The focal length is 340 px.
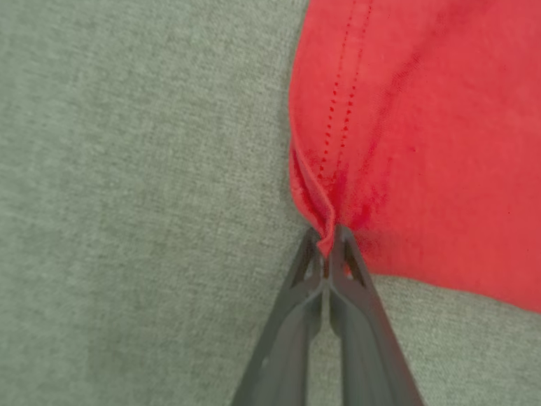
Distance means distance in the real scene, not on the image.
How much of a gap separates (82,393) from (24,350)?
1.8 cm

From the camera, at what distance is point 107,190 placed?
0.09 m

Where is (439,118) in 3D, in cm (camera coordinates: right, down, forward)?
(5.1, -2.6, 9.8)

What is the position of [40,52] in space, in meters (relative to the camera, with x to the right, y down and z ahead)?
(-0.056, -0.037, 0.090)

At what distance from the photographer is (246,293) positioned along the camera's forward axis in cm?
9.4

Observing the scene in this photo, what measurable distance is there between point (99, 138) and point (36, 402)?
0.07 metres

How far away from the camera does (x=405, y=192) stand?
0.10m

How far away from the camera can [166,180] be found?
0.302 ft

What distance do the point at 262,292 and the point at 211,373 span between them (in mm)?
25

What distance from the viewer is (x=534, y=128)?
10.0 cm

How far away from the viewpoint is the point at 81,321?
3.60 inches

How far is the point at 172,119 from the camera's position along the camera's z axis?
92 millimetres

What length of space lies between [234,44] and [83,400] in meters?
0.10

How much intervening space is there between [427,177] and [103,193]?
0.09 metres

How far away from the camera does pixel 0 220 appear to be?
0.09m

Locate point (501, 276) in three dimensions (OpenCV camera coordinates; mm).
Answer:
(72, 23, 97)

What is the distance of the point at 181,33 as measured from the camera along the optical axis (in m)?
0.09

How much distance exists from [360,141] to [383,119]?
0.40 inches
